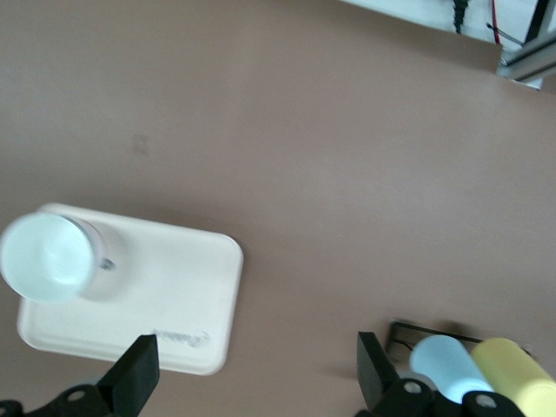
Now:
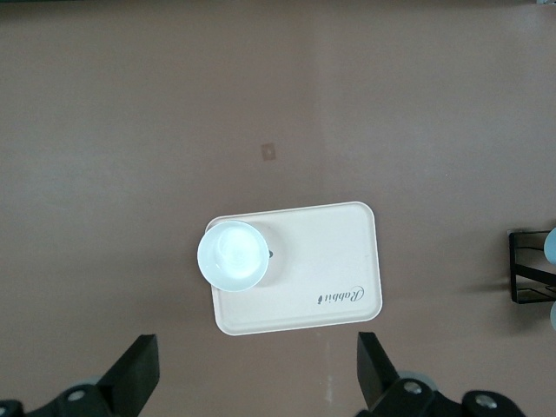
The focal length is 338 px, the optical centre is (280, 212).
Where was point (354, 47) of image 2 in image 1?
[278, 54]
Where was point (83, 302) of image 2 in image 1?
out of view
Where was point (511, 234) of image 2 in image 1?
[394, 323]
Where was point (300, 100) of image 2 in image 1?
[196, 96]
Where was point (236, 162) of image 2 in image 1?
[99, 145]
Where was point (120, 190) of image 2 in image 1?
out of view
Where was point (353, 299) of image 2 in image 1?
[192, 344]
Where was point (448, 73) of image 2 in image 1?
[378, 120]
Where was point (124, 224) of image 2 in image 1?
out of view
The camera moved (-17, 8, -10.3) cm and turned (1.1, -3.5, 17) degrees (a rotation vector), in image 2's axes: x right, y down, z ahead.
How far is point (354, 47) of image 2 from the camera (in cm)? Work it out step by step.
Same point in image 1: (278, 54)
Lens distortion: small
With the camera's turn undone = (278, 54) rotated by (-1.1, 3.5, -17) degrees = (254, 67)
Parallax in x = 254 - 354 = -100 px
Pixels from centre = 254 - 280 = -26 px
Depth = (focal length · move right - pixels from centre · move ahead) / parallax = (338 · (-17) - (-26) · (-10.3)) / (-100) = (-5746 - 267.8) / (-100) = -6013.8 / (-100) = 60.1 cm
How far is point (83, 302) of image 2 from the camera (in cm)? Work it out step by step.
Same point in image 1: out of view, so can't triangulate
Depth ≈ 61.8 cm
